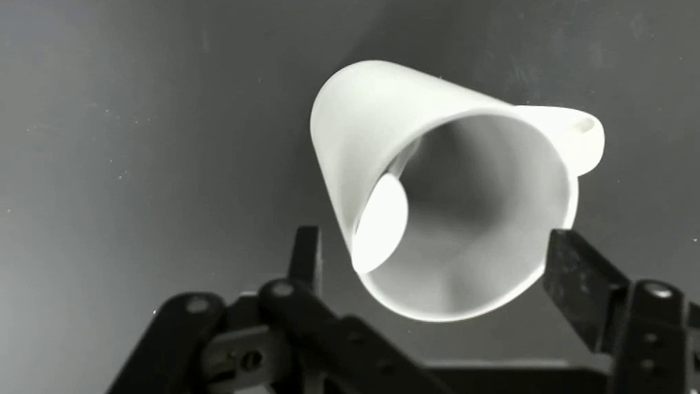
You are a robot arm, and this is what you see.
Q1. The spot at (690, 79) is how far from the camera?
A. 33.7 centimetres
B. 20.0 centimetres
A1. A. 33.7 centimetres

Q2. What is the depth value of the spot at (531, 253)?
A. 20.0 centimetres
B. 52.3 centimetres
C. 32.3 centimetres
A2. A. 20.0 centimetres

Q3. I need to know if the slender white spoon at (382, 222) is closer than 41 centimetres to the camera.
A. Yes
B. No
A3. A. Yes

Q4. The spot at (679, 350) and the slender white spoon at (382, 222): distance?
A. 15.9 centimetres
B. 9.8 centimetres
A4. B. 9.8 centimetres

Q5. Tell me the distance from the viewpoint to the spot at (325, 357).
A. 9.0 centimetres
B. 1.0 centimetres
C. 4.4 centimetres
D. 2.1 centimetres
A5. A. 9.0 centimetres

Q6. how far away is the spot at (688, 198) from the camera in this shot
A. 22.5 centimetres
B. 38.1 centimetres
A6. B. 38.1 centimetres

